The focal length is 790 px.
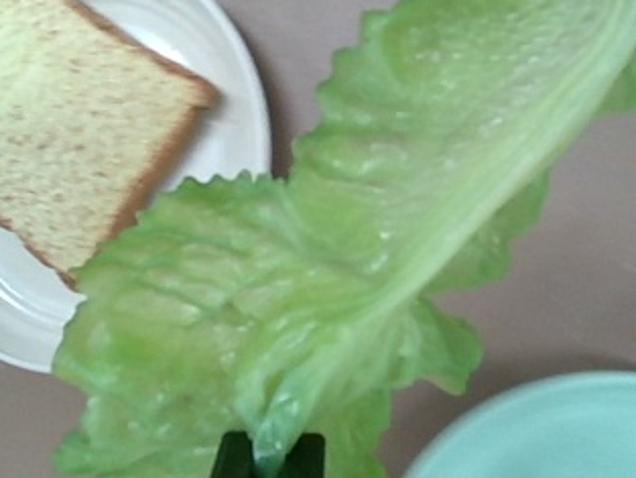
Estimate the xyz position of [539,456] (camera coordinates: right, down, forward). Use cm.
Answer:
(9.0, 8.8, 32.3)

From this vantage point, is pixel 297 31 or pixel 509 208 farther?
pixel 297 31

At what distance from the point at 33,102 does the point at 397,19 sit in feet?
0.818

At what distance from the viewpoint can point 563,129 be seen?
0.495 feet

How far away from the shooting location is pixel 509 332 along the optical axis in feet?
1.098

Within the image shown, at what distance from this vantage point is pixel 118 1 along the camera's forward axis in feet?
1.209

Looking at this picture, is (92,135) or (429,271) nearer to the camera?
(429,271)

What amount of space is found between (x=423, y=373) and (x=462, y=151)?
0.046 m

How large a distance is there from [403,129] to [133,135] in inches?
8.71

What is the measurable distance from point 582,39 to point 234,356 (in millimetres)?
91

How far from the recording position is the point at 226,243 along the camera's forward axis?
0.543ft

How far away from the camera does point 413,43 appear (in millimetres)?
157

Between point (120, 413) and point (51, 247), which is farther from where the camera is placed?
point (51, 247)

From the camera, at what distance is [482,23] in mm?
155

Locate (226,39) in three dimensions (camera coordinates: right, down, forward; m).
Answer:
(-0.040, -0.087, 0.341)

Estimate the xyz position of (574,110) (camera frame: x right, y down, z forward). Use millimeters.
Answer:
(49, -25, 150)

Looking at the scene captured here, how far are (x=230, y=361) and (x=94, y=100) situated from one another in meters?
0.231

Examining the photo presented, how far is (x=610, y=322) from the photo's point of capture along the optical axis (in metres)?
0.324

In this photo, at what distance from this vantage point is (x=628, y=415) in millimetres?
311

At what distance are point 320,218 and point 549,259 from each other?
0.195 m

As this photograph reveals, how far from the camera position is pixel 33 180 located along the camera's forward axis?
363 mm
